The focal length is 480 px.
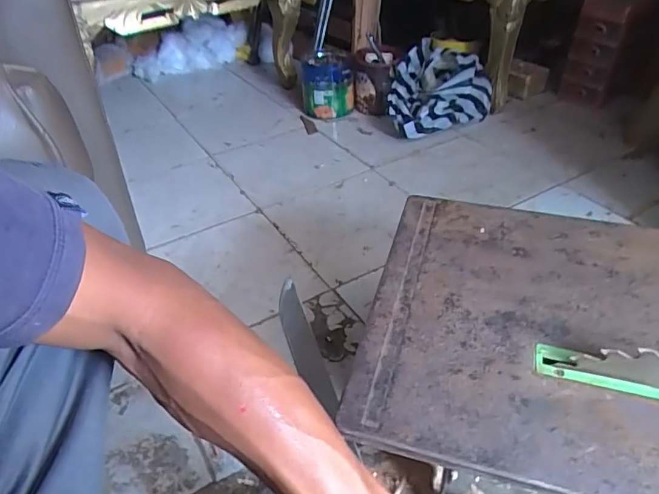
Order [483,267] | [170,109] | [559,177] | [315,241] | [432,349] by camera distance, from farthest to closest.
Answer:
[170,109]
[559,177]
[315,241]
[483,267]
[432,349]

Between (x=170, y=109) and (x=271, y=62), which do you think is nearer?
(x=170, y=109)

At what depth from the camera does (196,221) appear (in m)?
1.02

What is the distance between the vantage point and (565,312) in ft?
1.50

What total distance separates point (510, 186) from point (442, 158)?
175 millimetres

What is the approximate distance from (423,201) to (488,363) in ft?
0.79

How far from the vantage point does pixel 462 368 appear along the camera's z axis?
41.9 cm

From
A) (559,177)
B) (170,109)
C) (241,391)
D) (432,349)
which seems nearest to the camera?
(241,391)

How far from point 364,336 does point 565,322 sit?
190mm

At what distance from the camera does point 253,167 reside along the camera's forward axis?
3.758 feet

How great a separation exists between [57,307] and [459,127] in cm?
116.8

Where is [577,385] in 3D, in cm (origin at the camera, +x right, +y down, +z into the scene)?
(20.8, 11.6, 40.0)

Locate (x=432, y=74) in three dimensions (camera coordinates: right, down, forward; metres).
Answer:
(0.273, -0.458, 1.265)

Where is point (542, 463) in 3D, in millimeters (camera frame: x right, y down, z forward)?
(158, 161, 354)

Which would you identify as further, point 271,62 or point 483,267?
point 271,62

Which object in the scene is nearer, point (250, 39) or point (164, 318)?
point (164, 318)

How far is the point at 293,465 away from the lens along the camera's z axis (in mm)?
304

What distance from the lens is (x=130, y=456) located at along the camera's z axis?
61.4cm

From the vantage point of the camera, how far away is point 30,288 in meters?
0.24

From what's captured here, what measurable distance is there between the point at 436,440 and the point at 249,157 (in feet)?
3.14

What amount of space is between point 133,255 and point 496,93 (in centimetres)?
127.0

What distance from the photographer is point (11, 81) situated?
48.5 cm

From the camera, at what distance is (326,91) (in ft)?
4.24
